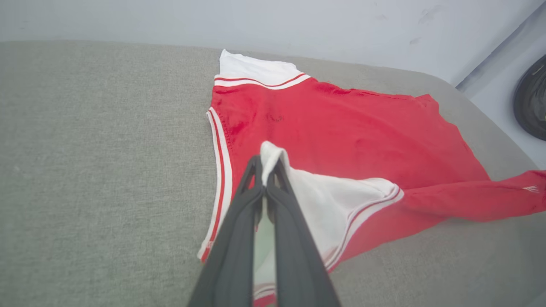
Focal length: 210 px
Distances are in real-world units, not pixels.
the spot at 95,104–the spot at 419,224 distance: 16.1 inches
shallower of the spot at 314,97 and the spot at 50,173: The spot at 50,173
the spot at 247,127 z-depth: 10.1 inches
